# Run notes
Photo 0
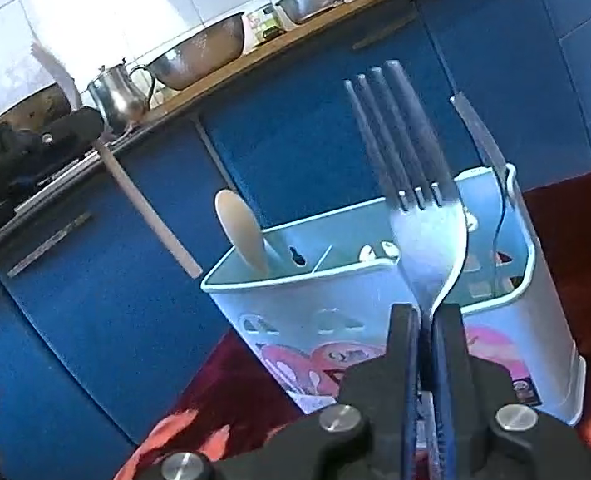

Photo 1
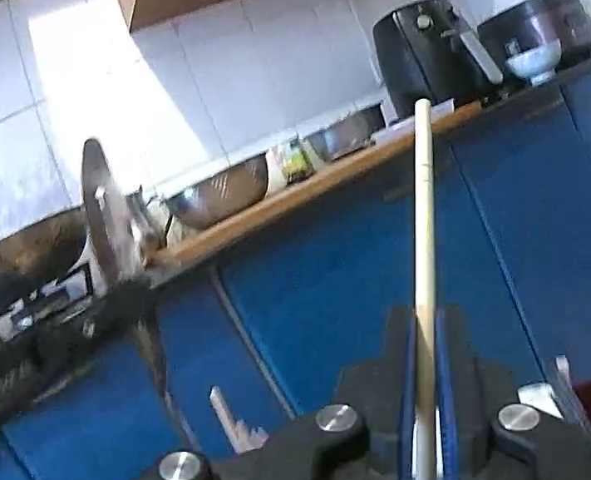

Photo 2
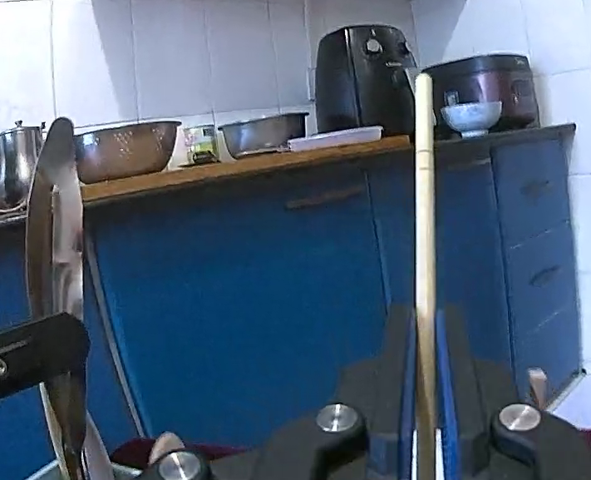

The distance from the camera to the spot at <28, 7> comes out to 941 mm.
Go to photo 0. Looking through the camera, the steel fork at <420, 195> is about 136 mm away.
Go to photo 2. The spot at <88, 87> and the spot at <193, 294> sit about 638 mm from each other.
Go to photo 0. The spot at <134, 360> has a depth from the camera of 747 mm.
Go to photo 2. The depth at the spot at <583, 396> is 1270 mm.
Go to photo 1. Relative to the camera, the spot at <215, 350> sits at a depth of 692 mm.
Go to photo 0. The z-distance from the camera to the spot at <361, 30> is 828 mm.
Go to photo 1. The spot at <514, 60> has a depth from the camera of 1056 mm.
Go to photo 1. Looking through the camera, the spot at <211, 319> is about 693 mm away.
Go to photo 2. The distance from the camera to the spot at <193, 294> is 674 mm.
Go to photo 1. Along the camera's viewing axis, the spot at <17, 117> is 1045 mm out.
